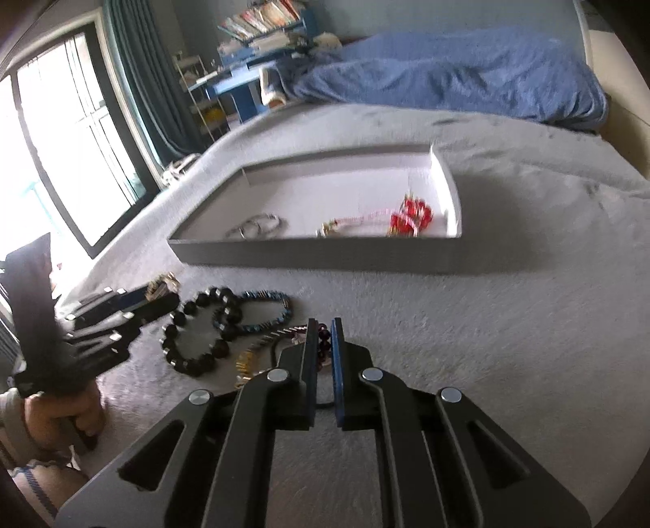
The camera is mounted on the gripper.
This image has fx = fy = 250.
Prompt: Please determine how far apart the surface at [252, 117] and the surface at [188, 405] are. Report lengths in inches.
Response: 83.1

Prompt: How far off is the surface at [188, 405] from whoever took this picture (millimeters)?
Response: 60

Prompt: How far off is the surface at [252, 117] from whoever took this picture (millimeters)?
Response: 1689

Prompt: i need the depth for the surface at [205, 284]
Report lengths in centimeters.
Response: 23.3

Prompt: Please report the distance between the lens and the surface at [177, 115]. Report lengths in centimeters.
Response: 151.1

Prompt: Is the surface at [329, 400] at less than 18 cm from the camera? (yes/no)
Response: yes

